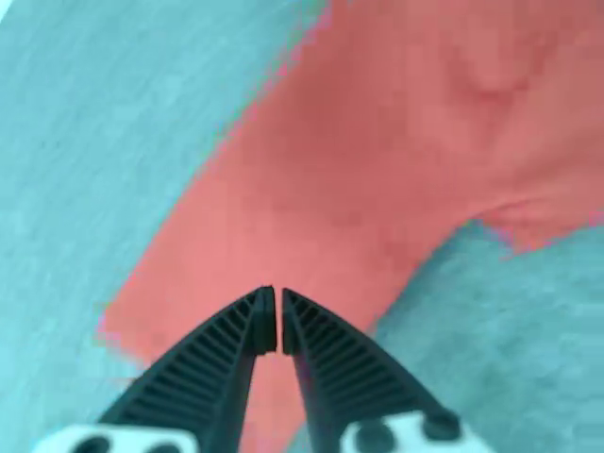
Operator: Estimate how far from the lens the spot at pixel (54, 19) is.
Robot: 31.7 centimetres
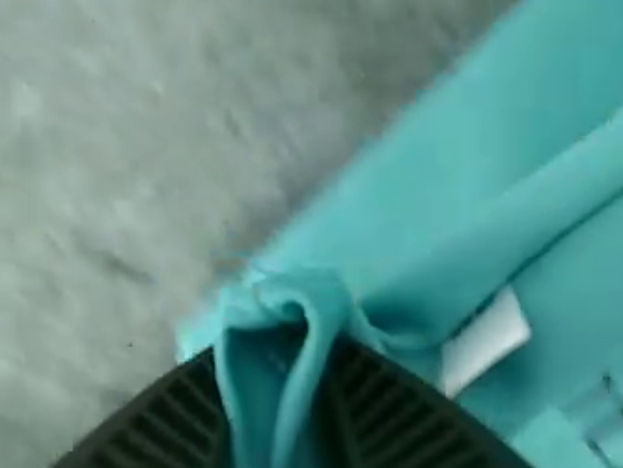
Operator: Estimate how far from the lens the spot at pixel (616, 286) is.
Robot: 14.6 centimetres
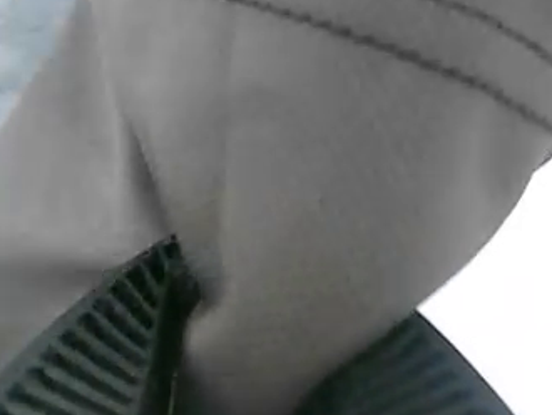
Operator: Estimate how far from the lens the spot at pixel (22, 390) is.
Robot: 9.5 centimetres
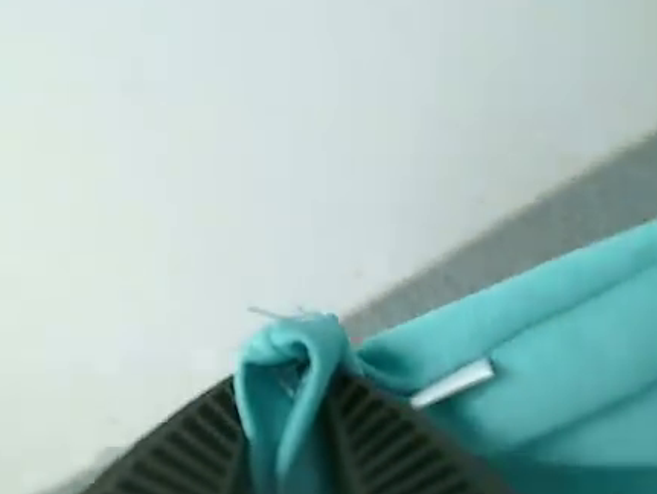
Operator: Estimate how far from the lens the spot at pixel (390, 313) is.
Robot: 58.5 centimetres
